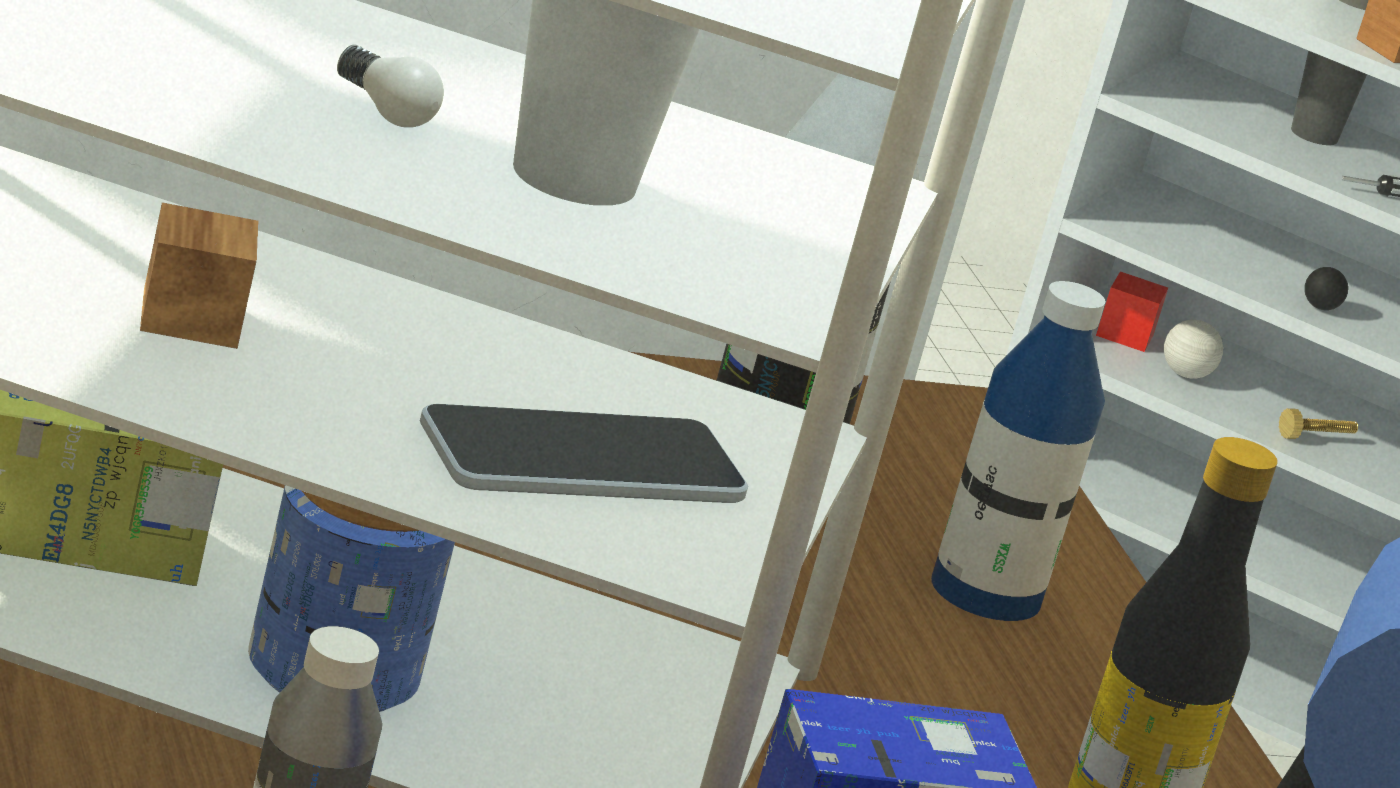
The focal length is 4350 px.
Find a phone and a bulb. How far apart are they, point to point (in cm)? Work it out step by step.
Phone: at (582, 454), depth ≈ 200.4 cm
Bulb: at (395, 85), depth ≈ 195.6 cm
Offset in the image plane ≈ 18.6 cm
Depth offset = 200.4 - 195.6 = 4.8 cm
Total distance = √(offset in the image plane² + depth offset²) = √(18.6² + 4.8²) = 19.2 cm
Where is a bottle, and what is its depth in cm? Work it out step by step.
Position in the image: (1182, 640)
Edge pixels: (1128, 604), (1249, 643)
Span in the image = √((1249 - 1128)² + (643 - 604)²) = 127 px
True span ≈ 5.8 cm
Distance = focal length · true span / span in the image = 4350 · 5.8 / 127 = 198.7 cm
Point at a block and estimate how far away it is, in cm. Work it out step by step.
Position in the image: (199, 275)
Edge pixels: (188, 339), (212, 212)
Span in the image = √((212 - 188)² + (339 - 212)²) = 129 px
True span ≈ 6.2 cm
Distance = focal length · true span / span in the image = 4350 · 6.2 / 129 = 209.1 cm
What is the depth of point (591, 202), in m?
1.946
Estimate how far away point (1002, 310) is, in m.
4.959
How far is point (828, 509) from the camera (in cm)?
203.4
